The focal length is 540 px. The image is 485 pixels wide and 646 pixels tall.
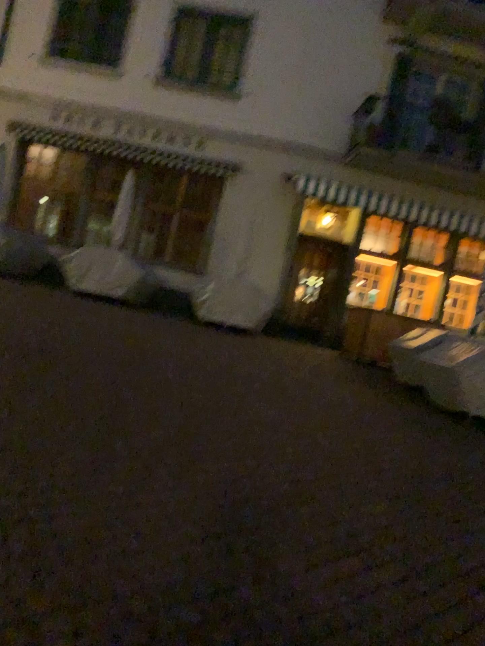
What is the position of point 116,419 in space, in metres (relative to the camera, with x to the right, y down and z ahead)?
(-0.80, 0.66, 3.44)

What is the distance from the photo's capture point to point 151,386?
13.7 feet

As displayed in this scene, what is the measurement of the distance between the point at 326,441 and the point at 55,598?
246 centimetres

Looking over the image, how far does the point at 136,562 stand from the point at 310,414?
2.58m

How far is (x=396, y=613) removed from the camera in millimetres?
2199

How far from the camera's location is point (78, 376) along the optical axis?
12.8ft

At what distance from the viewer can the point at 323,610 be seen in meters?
2.10

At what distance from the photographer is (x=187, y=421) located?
382cm

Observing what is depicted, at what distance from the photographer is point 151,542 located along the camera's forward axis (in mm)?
2285

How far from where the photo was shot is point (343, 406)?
16.1 feet

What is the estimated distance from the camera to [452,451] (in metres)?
4.33

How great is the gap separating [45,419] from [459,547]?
2398mm

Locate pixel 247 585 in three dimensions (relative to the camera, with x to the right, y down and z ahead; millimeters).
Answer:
(23, 1057, 2107)

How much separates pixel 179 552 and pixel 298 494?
3.45ft

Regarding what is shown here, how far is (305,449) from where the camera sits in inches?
148

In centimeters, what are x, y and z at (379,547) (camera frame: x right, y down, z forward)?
(70, 118, 274)

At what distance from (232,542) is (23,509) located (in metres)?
0.92
